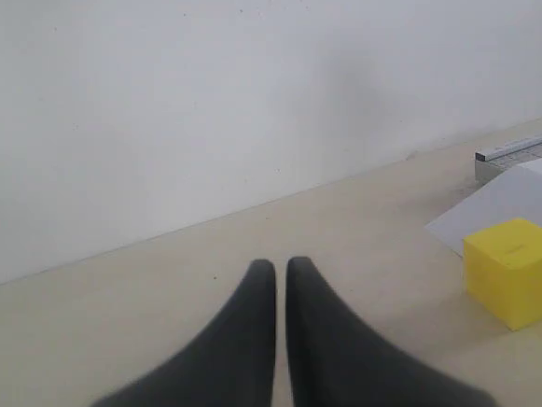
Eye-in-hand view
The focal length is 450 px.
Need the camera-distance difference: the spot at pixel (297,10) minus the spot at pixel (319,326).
53.4 centimetres.
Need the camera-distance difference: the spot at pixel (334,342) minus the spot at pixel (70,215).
-58.1 centimetres.
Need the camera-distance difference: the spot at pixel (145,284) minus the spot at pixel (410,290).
11.6 centimetres.
